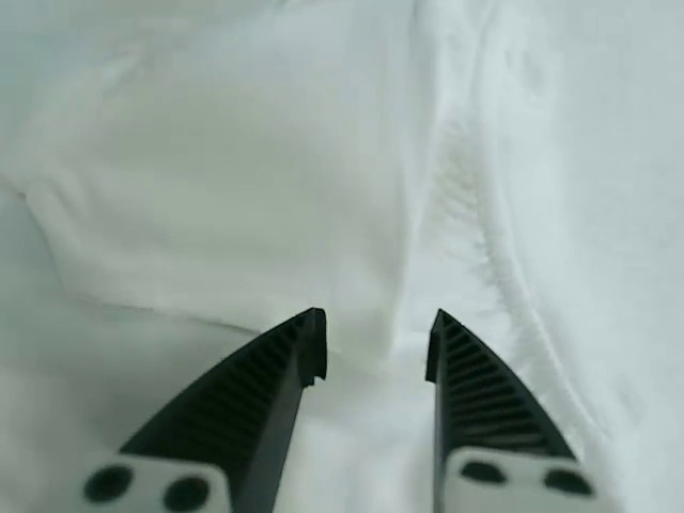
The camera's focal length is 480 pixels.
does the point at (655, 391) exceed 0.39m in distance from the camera Nope.
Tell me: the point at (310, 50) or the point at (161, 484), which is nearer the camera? The point at (161, 484).
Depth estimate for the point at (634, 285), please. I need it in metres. 0.157m.
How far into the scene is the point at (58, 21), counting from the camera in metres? 0.156m.
